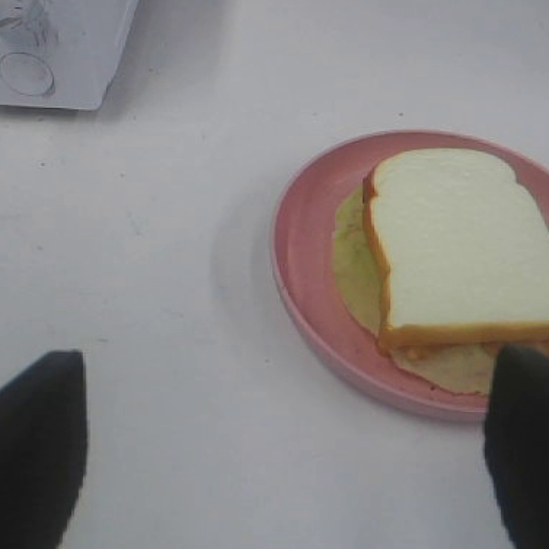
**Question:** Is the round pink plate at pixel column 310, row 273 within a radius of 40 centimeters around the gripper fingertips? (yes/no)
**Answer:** Yes

